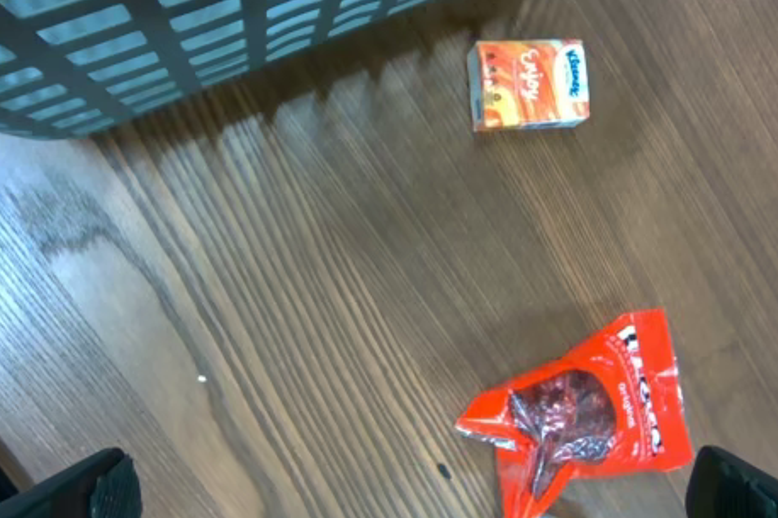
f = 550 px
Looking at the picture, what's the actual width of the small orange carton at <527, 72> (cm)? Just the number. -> 5.4
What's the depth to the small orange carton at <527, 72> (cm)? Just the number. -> 34.7
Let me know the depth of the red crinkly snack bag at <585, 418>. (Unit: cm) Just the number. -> 34.2
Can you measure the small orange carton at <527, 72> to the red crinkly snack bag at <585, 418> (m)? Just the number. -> 0.220
